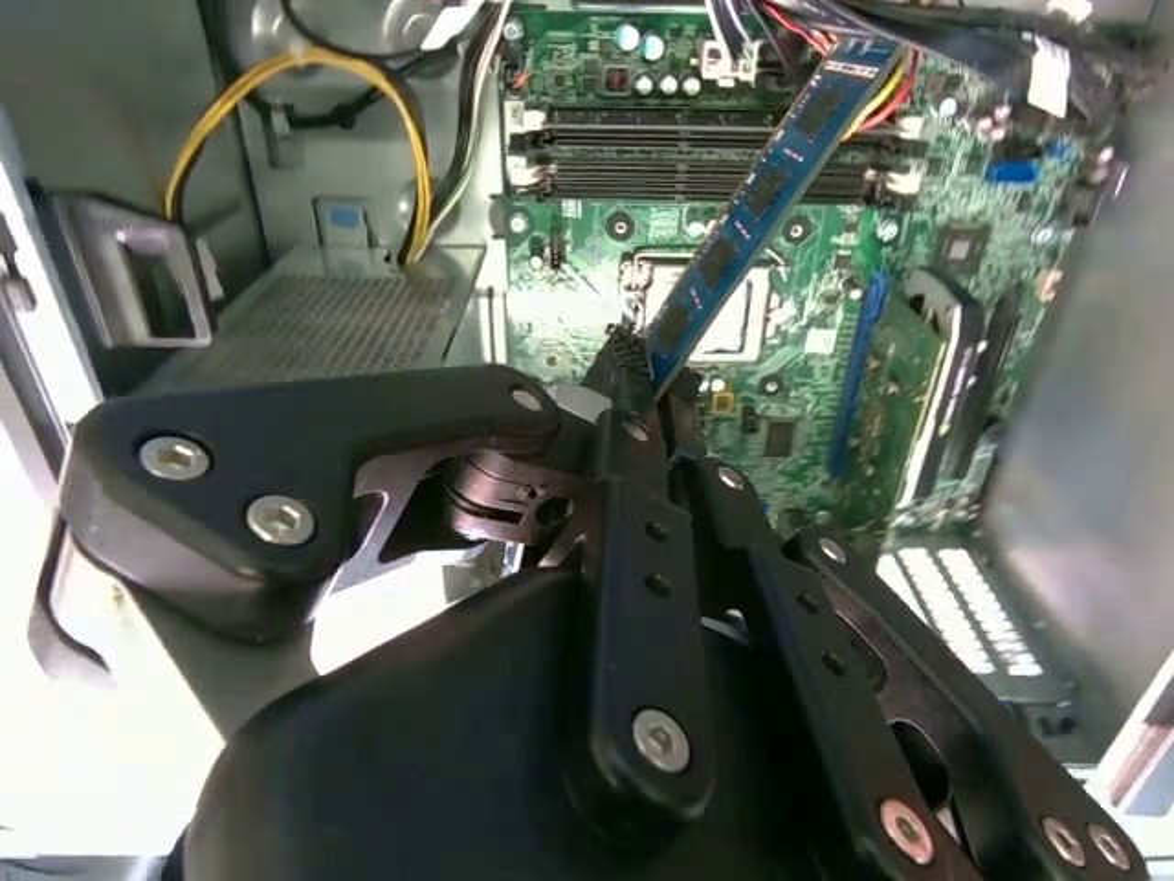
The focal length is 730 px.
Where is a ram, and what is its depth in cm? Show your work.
Position in the image: (762, 204)
Endpoints: (648, 357), (874, 40)
Apparent size = √((874 − 648)² + (357 − 40)²) = 389 px
Physical size ≈ 7.9 cm
Depth = focal length × physical size ÷ apparent size = 730 × 7.9 ÷ 389 = 14.8 cm
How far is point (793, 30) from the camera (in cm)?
22.4
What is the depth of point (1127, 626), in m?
0.285
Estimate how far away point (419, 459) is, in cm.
9.6
